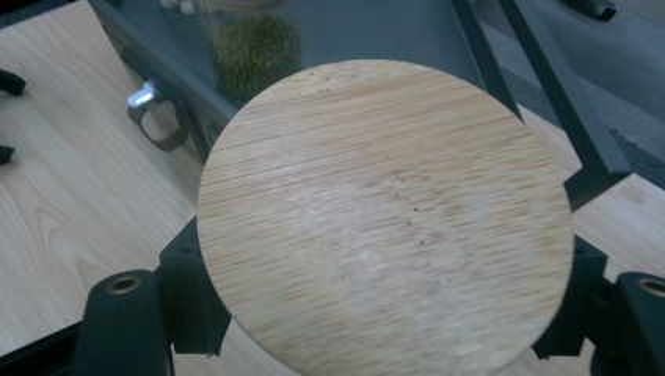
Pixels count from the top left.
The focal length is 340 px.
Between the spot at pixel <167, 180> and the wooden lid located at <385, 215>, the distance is thirty-three centimetres.
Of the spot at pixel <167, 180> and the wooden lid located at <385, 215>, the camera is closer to the wooden lid located at <385, 215>.
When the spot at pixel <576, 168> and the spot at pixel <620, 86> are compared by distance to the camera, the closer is the spot at pixel <576, 168>.
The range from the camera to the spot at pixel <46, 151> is thirty-four centimetres.
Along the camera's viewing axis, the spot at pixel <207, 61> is twenty-five centimetres out.
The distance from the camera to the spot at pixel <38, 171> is thirty-three centimetres.
